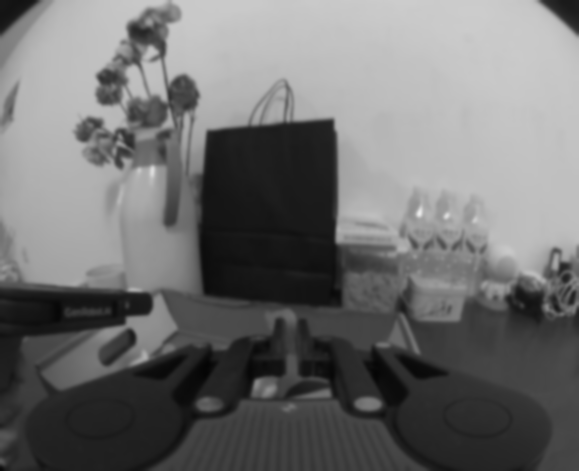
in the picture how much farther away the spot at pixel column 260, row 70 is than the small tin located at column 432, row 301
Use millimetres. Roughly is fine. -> Approx. 92 mm.
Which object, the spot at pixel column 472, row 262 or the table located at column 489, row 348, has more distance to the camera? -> The spot at pixel column 472, row 262.
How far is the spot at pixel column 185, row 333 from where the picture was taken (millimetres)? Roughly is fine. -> Approx. 362 mm.
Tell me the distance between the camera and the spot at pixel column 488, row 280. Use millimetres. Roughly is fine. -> Approx. 460 mm.
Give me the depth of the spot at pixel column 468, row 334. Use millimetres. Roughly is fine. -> Approx. 355 mm.
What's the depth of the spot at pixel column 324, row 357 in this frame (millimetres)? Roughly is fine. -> Approx. 91 mm.
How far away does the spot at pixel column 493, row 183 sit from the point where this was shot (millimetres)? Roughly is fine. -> Approx. 440 mm.
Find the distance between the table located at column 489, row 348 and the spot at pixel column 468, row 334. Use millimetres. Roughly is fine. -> Approx. 48 mm.
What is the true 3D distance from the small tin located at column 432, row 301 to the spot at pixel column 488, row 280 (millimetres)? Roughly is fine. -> Approx. 194 mm.
